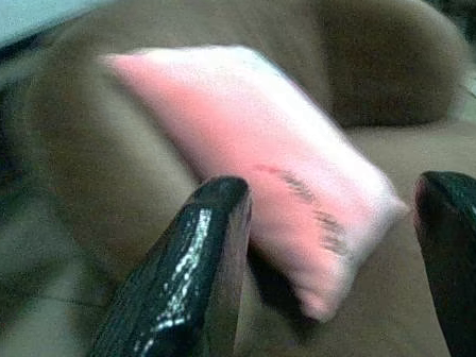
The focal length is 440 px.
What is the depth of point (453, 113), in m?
0.911
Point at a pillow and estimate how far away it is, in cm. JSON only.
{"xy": [253, 153], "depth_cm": 50.2}
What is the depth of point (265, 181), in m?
0.491
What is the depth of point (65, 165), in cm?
40.2
